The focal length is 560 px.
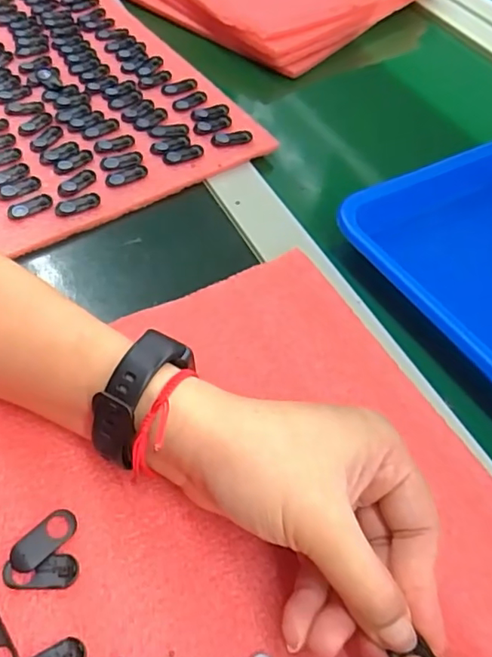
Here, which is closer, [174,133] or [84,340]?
[84,340]

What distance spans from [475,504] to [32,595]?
0.204 meters

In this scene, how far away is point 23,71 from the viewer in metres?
0.446

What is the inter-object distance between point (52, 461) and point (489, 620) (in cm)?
20.1

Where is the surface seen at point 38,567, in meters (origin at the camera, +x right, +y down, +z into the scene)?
(-0.090, 0.102, 0.240)

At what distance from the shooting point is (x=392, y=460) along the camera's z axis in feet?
0.771

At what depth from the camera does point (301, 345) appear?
0.330 m

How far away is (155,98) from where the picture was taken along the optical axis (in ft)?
1.460

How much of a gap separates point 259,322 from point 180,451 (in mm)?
124

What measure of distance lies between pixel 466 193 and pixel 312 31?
0.718 ft

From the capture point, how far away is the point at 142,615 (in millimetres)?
240

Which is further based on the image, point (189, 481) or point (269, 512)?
point (189, 481)

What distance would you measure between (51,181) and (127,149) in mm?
63

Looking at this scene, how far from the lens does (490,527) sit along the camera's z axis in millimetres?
286

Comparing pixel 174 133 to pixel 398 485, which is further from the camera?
pixel 174 133

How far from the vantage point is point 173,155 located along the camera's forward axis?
40.7 centimetres

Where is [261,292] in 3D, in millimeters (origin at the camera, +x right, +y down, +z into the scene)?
(7, -23, 346)

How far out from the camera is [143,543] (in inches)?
10.08

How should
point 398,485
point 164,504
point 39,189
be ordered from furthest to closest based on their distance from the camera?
point 39,189
point 164,504
point 398,485

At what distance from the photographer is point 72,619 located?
0.234 m

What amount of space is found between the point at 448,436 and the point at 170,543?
0.487 ft

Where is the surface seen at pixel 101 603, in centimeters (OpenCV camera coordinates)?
(-6.3, 11.5, 24.0)

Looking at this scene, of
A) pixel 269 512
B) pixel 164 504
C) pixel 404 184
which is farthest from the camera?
pixel 404 184
